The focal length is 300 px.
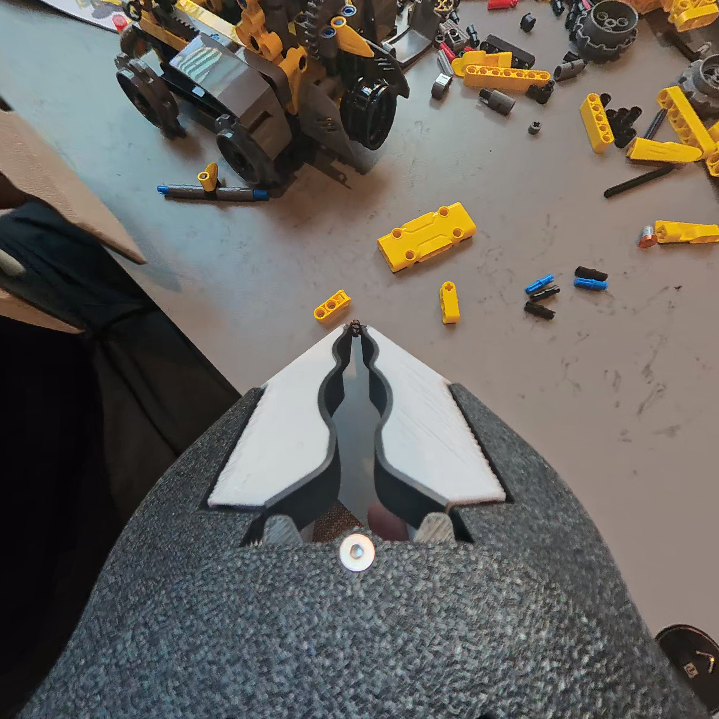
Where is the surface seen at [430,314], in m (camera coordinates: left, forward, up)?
(-0.042, 0.180, 0.027)

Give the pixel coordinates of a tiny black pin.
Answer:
[355,325]

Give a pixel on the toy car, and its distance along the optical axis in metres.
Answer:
(264, 77), 0.152 metres

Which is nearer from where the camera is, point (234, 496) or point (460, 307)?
point (234, 496)

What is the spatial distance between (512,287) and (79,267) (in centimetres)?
40.2

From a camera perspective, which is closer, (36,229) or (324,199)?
(324,199)

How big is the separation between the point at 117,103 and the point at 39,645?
1.491ft

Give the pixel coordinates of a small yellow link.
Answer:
[331,306]

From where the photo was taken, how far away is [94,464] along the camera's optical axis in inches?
9.89

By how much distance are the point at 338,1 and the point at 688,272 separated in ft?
0.786

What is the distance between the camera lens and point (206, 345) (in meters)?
0.179

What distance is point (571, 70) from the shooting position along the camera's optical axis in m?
0.207

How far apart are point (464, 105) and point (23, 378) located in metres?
0.381

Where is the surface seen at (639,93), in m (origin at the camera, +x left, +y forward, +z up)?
(-0.192, 0.207, 0.183)

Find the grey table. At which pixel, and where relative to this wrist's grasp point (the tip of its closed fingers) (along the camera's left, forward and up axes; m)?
[544,389], offset (-0.104, 0.015, -0.031)

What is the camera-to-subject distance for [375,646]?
42mm

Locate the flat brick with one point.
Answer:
(427,236)

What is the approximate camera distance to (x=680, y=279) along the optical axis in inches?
7.04

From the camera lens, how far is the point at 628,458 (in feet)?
0.523

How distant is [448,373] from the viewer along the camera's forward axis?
6.76 inches

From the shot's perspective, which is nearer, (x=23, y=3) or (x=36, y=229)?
(x=23, y=3)

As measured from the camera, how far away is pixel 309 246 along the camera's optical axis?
0.627ft
